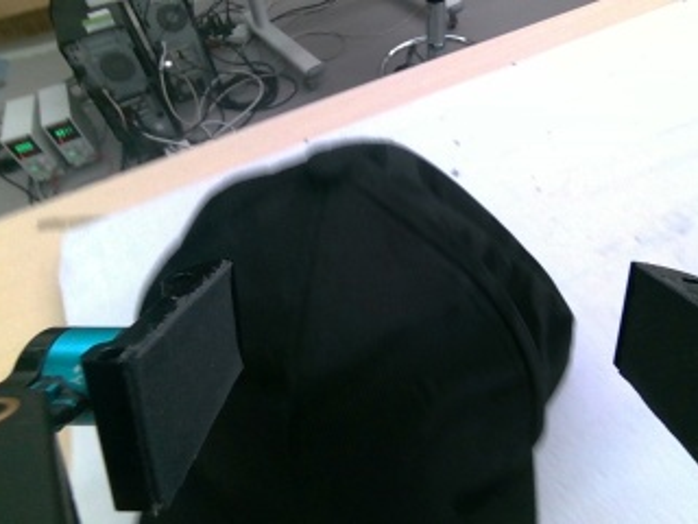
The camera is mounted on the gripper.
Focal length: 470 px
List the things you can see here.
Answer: A black fabric item, a white sheet, a table, two gripper jaws, cables, electronic boxes with lit displays and a chair base.
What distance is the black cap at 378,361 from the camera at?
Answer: 14.3 cm
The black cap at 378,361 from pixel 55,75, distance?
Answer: 176.8 cm
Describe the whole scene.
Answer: A black cloth item rests on a white covering on a light wooden table, between two dark gripper jaws. Behind the table, the floor holds tangled cables, computer-like equipment and two pale boxes with lit displays.
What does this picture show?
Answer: It shows a dark fabric item lying on a white-covered table, with a gripper's jaws on either side of the view.
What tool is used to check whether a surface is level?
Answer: A spirit level
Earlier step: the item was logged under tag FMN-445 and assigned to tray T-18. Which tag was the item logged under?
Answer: FMN-445
